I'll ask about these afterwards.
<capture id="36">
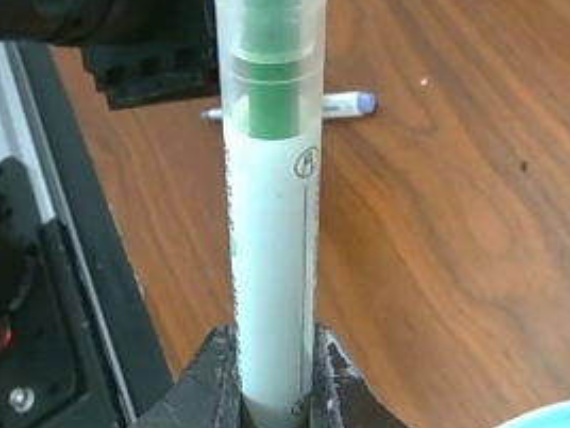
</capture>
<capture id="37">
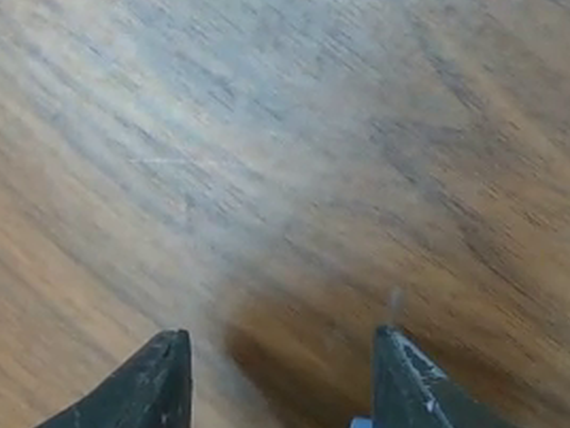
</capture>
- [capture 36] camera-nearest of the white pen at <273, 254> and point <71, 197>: The white pen at <273, 254>
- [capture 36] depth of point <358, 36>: 19.2 inches
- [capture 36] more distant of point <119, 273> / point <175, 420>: Point <119, 273>
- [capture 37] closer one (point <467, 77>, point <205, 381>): Point <467, 77>
